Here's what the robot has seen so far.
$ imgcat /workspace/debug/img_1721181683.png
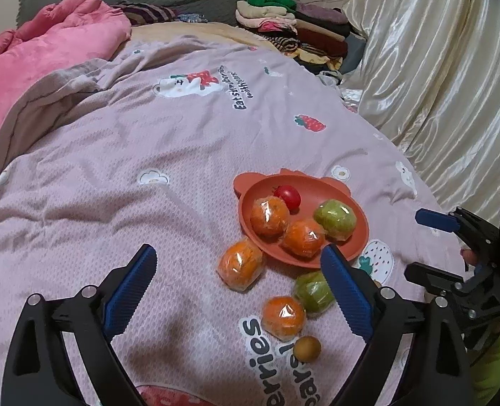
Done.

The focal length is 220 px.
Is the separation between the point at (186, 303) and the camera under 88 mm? No
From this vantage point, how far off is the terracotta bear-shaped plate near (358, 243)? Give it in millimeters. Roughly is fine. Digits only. 222
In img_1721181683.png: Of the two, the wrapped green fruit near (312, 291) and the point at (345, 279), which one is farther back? wrapped green fruit near (312, 291)
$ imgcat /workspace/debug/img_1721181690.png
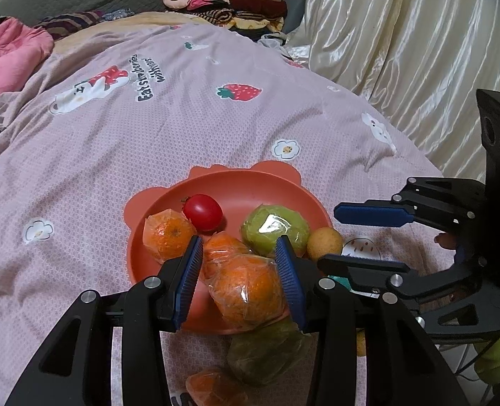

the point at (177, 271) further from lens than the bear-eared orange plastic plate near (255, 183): No
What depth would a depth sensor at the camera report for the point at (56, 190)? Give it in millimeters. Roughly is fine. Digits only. 144
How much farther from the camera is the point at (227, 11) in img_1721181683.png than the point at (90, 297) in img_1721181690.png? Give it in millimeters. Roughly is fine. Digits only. 1265
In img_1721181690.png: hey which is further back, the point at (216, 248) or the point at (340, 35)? point at (340, 35)
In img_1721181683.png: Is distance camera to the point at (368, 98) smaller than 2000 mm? Yes
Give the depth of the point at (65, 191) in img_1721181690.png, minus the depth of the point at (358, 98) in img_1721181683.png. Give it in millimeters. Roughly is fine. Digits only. -1047
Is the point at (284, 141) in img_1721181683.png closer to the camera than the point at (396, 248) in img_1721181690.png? No
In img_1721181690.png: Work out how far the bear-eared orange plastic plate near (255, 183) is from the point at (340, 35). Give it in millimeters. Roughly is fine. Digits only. 1391
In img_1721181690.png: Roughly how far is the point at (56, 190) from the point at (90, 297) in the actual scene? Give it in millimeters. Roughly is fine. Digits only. 153
